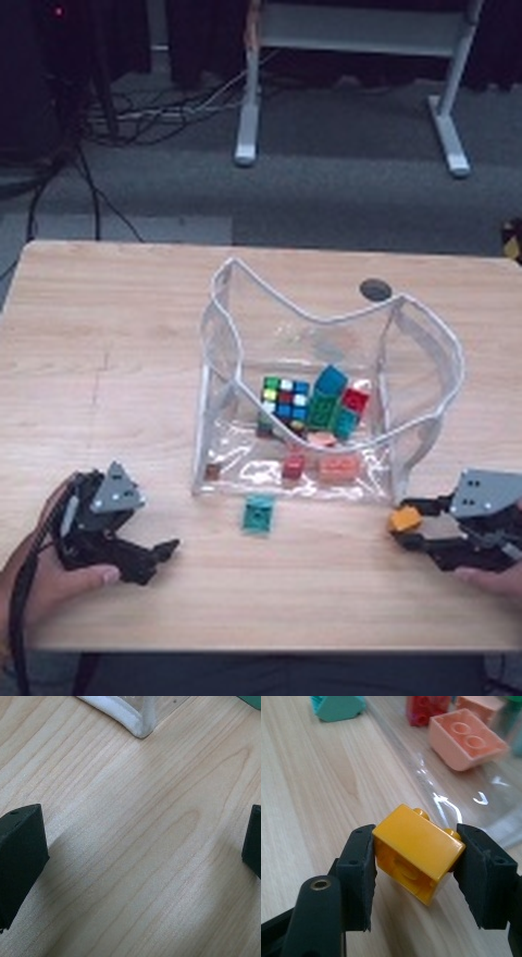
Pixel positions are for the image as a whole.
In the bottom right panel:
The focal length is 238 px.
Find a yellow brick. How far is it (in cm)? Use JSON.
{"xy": [415, 856], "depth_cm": 8.1}
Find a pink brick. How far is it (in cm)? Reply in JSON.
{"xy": [465, 744], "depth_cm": 15.5}
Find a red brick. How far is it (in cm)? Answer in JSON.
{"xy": [428, 708], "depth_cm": 18.4}
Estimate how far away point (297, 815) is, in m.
0.148
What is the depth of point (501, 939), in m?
0.113
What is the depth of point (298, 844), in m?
0.137
